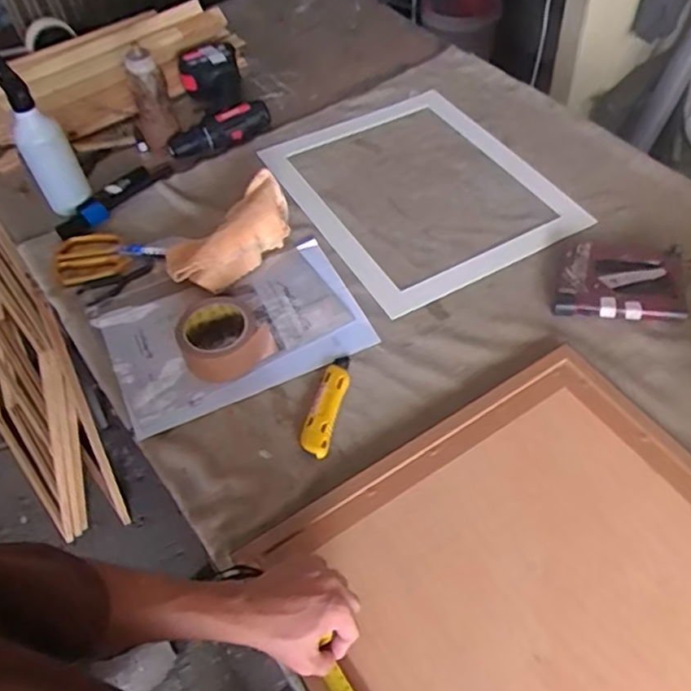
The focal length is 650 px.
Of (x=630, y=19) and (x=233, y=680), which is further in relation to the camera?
(x=630, y=19)

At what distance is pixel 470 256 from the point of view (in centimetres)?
96.0

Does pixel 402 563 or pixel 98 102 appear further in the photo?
pixel 98 102

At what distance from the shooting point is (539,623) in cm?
62.4

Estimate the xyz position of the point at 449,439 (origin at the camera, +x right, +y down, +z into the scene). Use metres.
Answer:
(0.122, 0.110, 0.754)

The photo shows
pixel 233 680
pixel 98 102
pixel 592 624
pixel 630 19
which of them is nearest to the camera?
pixel 592 624

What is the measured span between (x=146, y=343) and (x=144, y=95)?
472 millimetres

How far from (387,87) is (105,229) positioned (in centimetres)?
62.6

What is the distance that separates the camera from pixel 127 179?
1083 millimetres

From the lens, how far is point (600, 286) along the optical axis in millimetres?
882

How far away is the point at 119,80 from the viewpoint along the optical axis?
1202 mm

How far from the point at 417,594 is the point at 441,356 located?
318 mm

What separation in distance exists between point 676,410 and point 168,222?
778 millimetres

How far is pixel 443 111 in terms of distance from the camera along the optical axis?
1226 mm

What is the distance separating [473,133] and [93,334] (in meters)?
0.732

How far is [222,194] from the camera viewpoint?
1.125 m

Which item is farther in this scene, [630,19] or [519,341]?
[630,19]

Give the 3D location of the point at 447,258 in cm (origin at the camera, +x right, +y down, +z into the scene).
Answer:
(15.1, -12.8, 95.7)

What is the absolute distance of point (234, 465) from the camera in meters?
0.758

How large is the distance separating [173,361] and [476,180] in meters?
0.586

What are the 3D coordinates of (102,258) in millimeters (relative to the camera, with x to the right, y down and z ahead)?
(-367, -131, 994)

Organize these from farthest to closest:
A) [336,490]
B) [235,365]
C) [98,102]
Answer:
[98,102] > [235,365] > [336,490]

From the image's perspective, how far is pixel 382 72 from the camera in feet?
4.368
